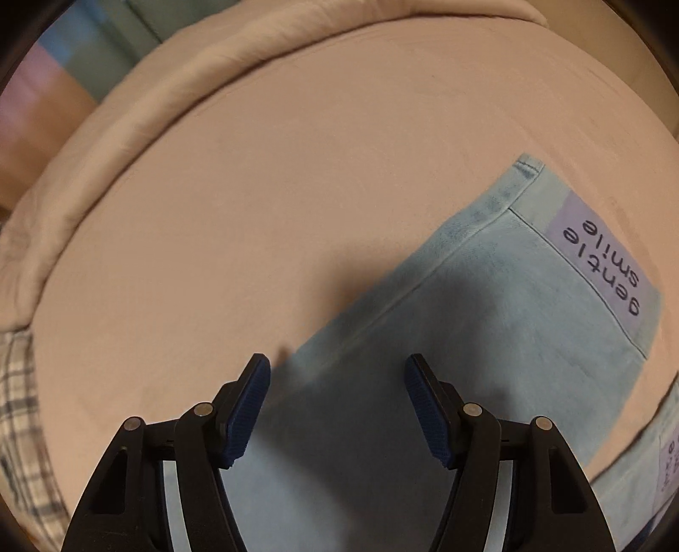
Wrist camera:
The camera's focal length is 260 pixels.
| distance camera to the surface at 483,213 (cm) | 10.5 |
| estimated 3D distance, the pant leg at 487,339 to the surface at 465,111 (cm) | 13.5 |
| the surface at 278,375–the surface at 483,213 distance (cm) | 12.0 |
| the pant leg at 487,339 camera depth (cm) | 9.5 |
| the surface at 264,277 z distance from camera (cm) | 12.6 |
